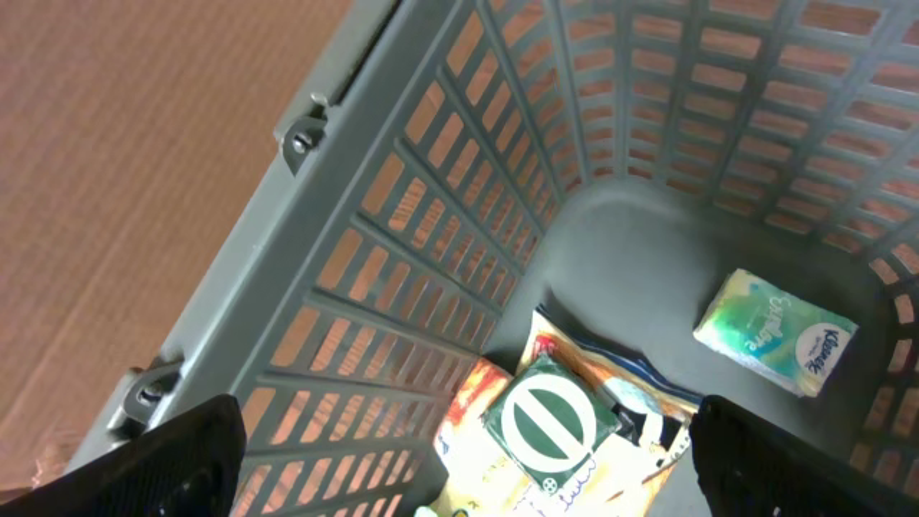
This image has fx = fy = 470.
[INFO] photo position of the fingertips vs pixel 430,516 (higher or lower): higher
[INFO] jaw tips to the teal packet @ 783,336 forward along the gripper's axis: 16.3 centimetres
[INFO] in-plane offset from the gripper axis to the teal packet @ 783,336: right 19.7 centimetres, down 9.5 centimetres
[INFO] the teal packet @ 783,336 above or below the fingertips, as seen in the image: above
